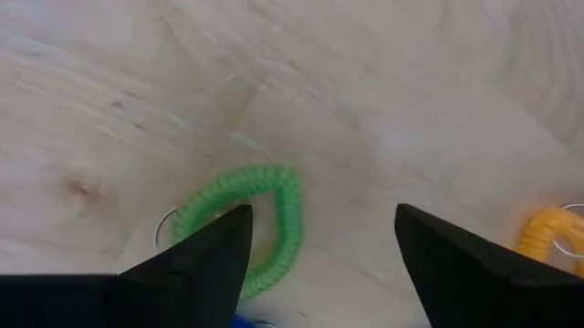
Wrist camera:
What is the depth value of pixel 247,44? 4.0 inches.
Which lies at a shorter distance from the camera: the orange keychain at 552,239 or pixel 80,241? Pixel 80,241.
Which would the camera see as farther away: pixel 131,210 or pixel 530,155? Pixel 530,155.
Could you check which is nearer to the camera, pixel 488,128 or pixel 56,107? Pixel 56,107.
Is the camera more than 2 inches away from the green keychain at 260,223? Yep.
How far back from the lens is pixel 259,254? 4.6 inches.
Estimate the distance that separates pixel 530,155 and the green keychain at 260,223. 4.9 inches.
